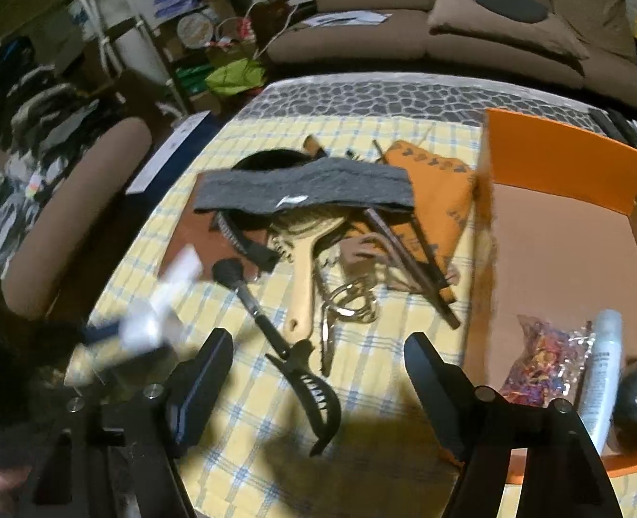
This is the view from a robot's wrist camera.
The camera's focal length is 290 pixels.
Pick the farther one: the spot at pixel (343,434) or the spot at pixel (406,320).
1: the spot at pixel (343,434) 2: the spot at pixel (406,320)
2: the spot at pixel (406,320)

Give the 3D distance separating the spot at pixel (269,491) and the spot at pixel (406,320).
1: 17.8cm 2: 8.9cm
1: 17.8cm

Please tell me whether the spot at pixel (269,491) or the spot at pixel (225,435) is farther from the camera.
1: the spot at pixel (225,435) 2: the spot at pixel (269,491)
1: the spot at pixel (225,435)

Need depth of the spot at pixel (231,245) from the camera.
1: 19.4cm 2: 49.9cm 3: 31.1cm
3: 31.1cm

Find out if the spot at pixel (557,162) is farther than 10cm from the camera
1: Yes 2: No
1: Yes

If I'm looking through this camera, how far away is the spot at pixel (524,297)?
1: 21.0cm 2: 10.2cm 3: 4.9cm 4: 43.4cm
1: 21.0cm

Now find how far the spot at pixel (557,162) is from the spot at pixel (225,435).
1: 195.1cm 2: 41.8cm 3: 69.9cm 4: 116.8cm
2: 41.8cm

